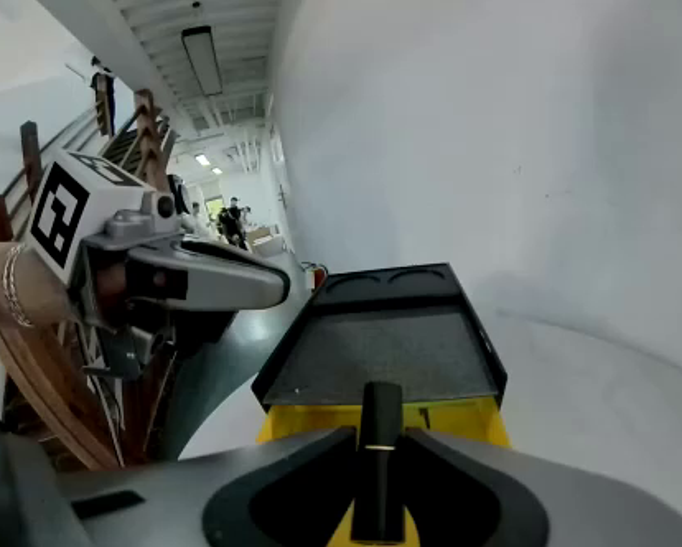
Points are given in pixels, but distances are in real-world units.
Going straight from the spot at pixel (182, 404) to the spot at pixel (439, 417) covers 1.733 m.
In this image, the spot at pixel (539, 333) is behind the spot at pixel (439, 417) by roughly 0.078 m.
The spot at pixel (539, 333) lies at a distance from the spot at pixel (261, 201) of about 4.477 m.
The spot at pixel (261, 201) appears at a camera distance of 4.228 m.
In this image, the depth of the spot at pixel (555, 297) is roughly 0.314 m.
The distance from the camera to the spot at pixel (590, 154) comes out to 0.219 m.
The spot at pixel (182, 404) appears at a camera distance of 1.343 m.
